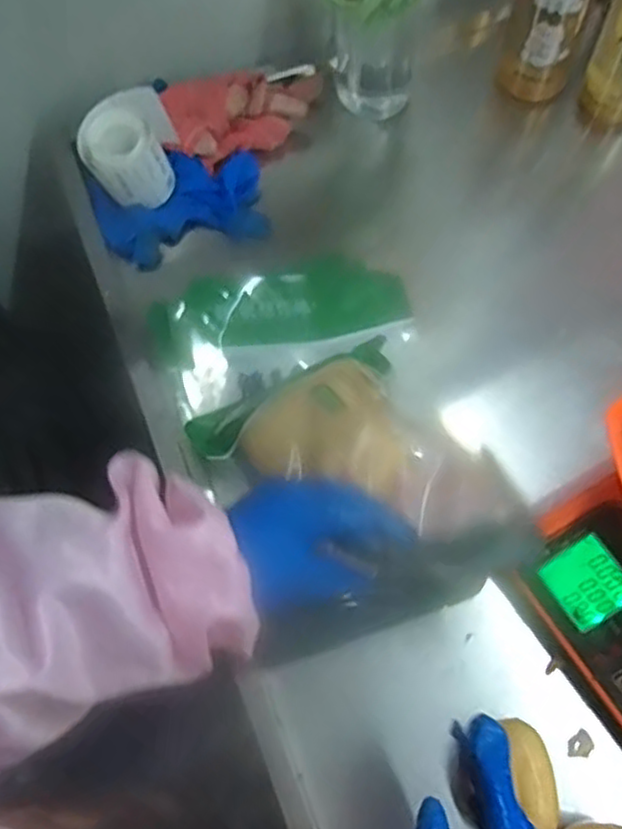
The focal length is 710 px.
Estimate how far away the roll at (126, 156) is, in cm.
65.6
